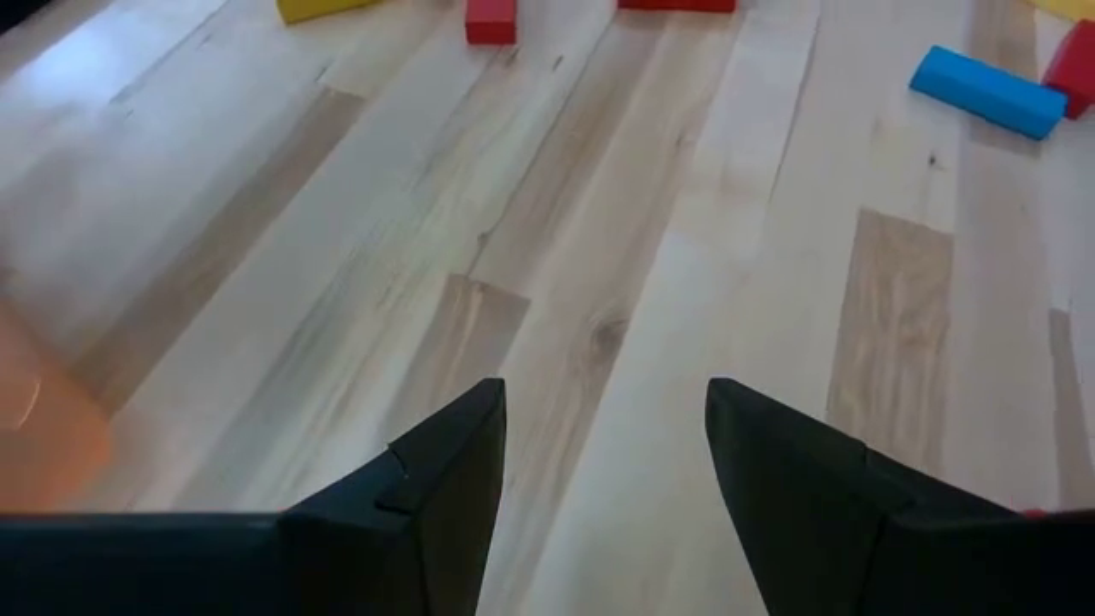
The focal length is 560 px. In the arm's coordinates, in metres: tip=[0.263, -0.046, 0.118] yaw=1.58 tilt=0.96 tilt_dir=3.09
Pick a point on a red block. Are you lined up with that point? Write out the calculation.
Red block: at (485, 33)
Going straight down, the gripper lands at: (557, 539)
Error right in the image ≈ -0.043 m
Error up in the image ≈ 0.277 m
Image right, in the arm's axes = (cos(yaw), sin(yaw)) = (cos(1.58), sin(1.58)) = (-0.009, 1.000)
Image up, in the arm's axes = (-sin(yaw), cos(yaw)) = (-1.000, -0.009)
Move = error right × image right + error up × image up = -0.043 × (-0.009, 1.000) + 0.277 × (-1.000, -0.009) = (-0.277, -0.045) m
Goal = tip + move = (0.263, -0.046) + (-0.277, -0.045) = (-0.014, -0.091) m
Length of the move = √((-0.277)² + (-0.045)²) = 0.281 m
Lined up (within 0.02 m)? 0.281 ≥ 0.02, so no
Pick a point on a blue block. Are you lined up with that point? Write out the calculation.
Blue block: at (1017, 103)
Going straight down, the gripper lands at: (557, 539)
Error right in the image ≈ 0.249 m
Error up in the image ≈ 0.217 m
Image right, in the arm's axes = (cos(yaw), sin(yaw)) = (cos(1.58), sin(1.58)) = (-0.009, 1.000)
Image up, in the arm's axes = (-sin(yaw), cos(yaw)) = (-1.000, -0.009)
Move = error right × image right + error up × image up = 0.249 × (-0.009, 1.000) + 0.217 × (-1.000, -0.009) = (-0.219, 0.247) m
Goal = tip + move = (0.263, -0.046) + (-0.219, 0.247) = (0.044, 0.201) m
Length of the move = √((-0.219)² + 0.247²) = 0.330 m
Lined up (within 0.02 m)? 0.330 ≥ 0.02, so no
